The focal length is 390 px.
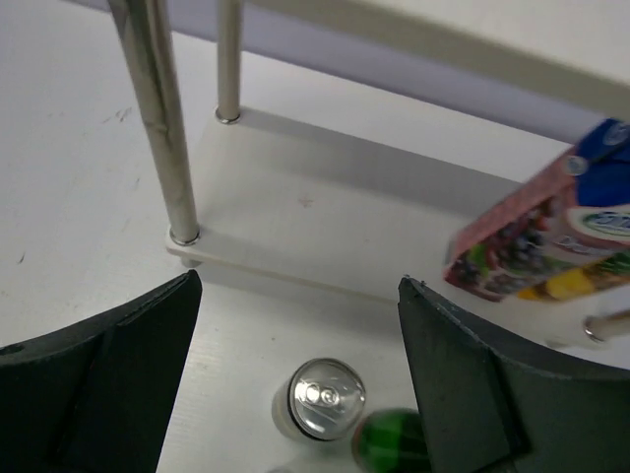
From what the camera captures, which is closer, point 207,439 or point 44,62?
point 207,439

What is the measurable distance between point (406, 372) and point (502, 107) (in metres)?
0.444

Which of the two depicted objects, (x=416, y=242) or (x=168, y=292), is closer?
(x=168, y=292)

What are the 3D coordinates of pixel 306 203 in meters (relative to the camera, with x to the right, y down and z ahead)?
(-0.008, -0.039, 0.422)

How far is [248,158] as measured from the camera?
43.1 cm

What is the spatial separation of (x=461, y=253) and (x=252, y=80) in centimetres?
38.4

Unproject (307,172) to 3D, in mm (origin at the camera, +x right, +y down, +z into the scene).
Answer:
(-7, -75, 438)

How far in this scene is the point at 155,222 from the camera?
17.57 inches

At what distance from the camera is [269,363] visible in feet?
1.339

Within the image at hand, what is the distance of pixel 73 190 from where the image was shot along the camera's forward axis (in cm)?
44.3

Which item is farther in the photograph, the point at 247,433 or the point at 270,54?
the point at 270,54

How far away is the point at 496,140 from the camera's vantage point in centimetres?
60.8

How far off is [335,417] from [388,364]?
184 mm

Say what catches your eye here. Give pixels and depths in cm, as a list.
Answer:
- silver lid [321,397]: 26.7 cm

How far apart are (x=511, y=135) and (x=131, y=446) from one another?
0.676m

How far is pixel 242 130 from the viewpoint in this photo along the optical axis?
44.3 cm

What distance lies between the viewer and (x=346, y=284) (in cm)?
39.3

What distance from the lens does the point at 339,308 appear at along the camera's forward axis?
1.468 ft
